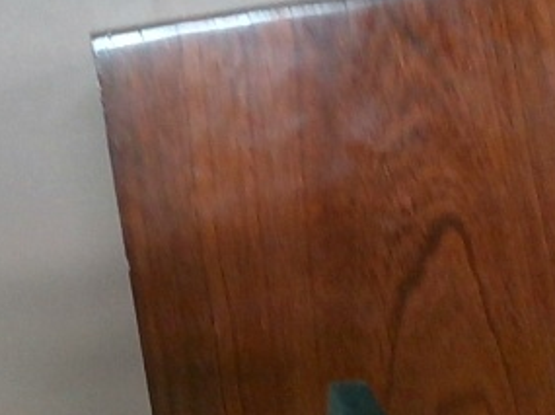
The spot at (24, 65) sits 54.0cm from the camera.
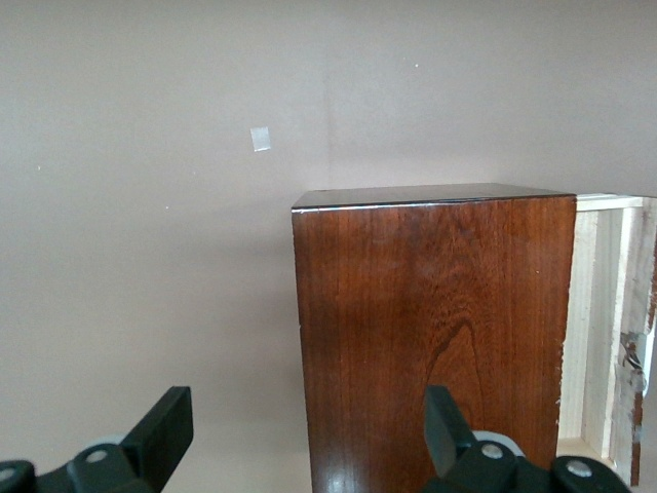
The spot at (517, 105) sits 53.2cm from the camera.
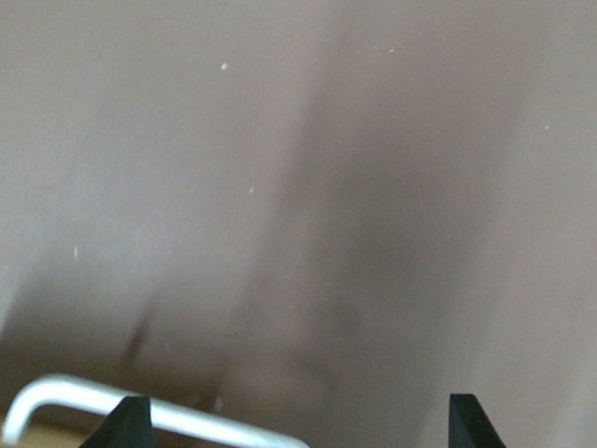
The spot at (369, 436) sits 45.5cm from the camera.
